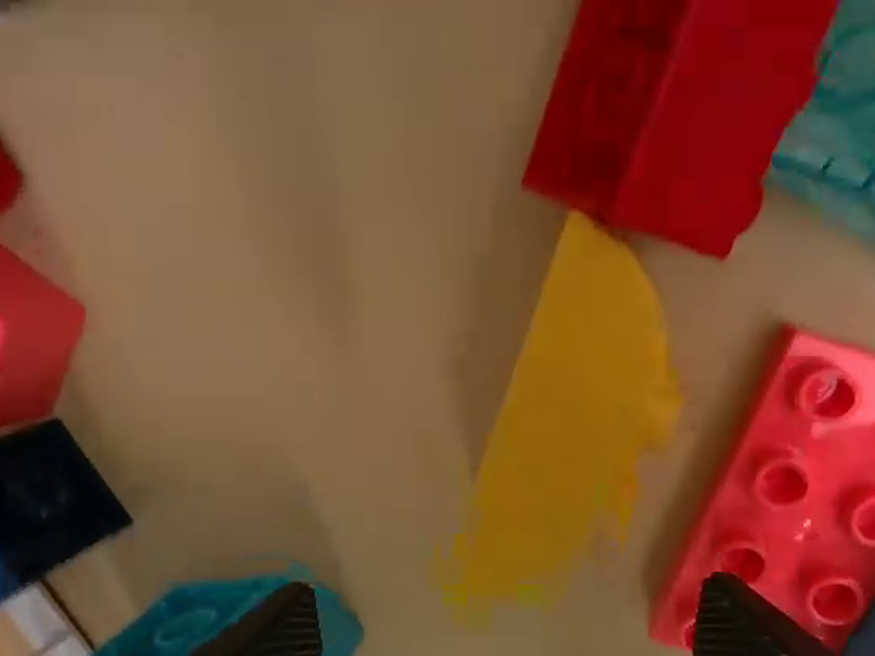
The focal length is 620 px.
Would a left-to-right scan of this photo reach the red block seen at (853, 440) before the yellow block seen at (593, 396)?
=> no
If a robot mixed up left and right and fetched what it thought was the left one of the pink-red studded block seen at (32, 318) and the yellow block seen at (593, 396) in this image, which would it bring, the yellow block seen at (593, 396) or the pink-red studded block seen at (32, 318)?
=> the yellow block
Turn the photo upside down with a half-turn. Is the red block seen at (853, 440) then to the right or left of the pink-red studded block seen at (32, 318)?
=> left
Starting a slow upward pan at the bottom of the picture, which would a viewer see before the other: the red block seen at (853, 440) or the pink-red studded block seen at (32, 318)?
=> the red block
